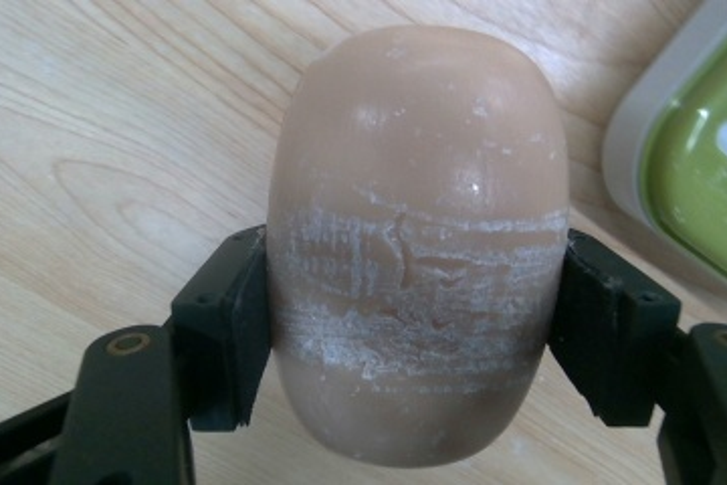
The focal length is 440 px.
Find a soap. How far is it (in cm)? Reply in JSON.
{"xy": [414, 233], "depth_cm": 6.8}
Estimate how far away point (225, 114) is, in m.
0.125
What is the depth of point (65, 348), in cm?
15.7
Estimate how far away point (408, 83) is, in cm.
6.5
